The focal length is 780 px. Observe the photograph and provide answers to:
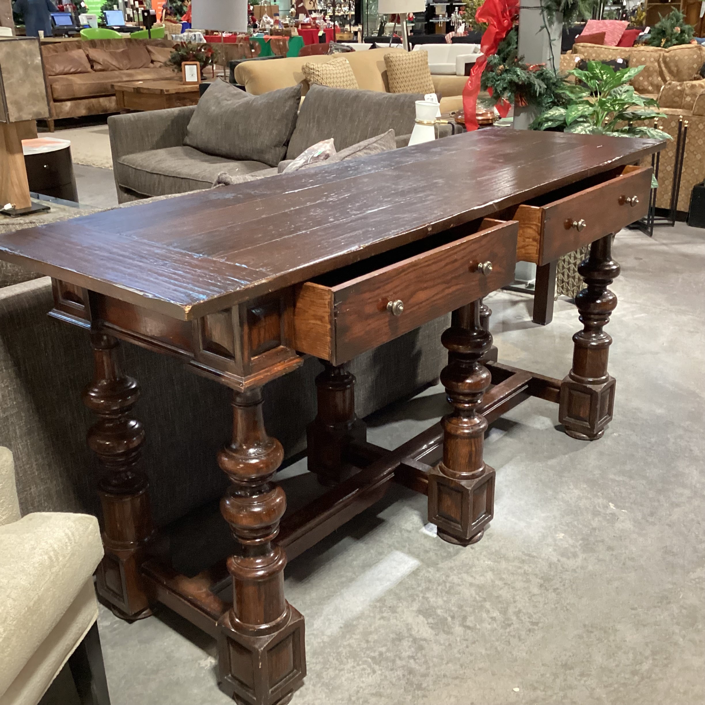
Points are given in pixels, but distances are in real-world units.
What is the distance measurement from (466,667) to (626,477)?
2.77 feet

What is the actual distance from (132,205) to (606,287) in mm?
1258

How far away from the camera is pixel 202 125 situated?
4.32 metres

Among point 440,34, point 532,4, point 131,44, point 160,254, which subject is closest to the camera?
point 160,254

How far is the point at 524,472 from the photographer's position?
2098 mm

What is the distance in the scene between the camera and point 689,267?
149 inches

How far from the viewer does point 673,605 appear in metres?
1.59

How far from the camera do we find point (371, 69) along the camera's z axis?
18.5ft

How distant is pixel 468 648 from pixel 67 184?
3.18 m

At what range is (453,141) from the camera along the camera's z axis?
2150 millimetres

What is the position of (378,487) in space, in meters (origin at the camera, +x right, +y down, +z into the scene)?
(0.06, 0.30, 1.76)

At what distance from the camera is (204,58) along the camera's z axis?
7227 mm

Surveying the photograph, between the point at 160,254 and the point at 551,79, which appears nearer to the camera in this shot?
the point at 160,254

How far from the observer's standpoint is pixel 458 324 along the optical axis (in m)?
1.64

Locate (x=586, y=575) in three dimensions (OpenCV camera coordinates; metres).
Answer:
(0.50, 0.48, 1.68)

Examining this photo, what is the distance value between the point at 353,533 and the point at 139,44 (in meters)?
9.21

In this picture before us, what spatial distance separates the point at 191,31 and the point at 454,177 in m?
8.93

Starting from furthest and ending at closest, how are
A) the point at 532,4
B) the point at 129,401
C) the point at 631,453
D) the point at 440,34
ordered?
the point at 440,34 > the point at 532,4 > the point at 631,453 > the point at 129,401

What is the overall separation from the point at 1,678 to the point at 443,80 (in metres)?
7.33

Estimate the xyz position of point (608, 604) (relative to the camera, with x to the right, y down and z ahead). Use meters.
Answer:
(0.52, 0.51, 1.59)

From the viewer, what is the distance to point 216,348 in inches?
43.8

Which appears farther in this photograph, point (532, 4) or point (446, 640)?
point (532, 4)

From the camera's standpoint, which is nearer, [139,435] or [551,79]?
[139,435]
